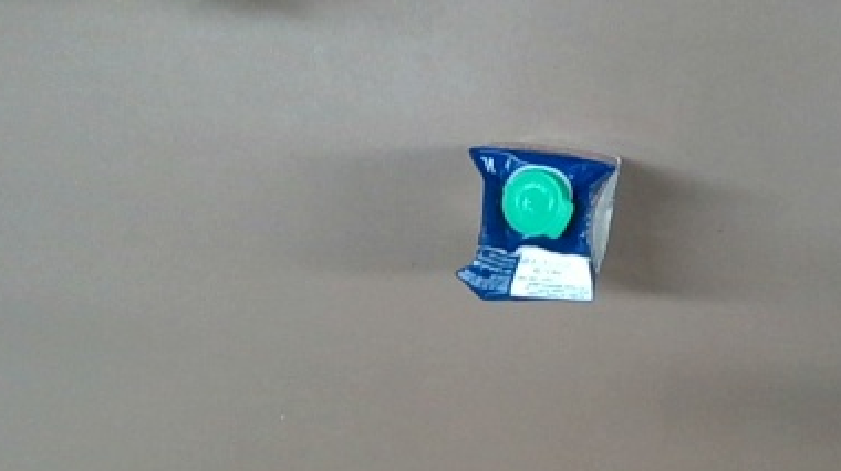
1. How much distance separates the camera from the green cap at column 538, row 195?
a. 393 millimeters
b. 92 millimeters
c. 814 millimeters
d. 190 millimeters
a. 393 millimeters
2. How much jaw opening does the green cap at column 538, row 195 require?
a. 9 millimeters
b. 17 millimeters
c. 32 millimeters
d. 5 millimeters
c. 32 millimeters
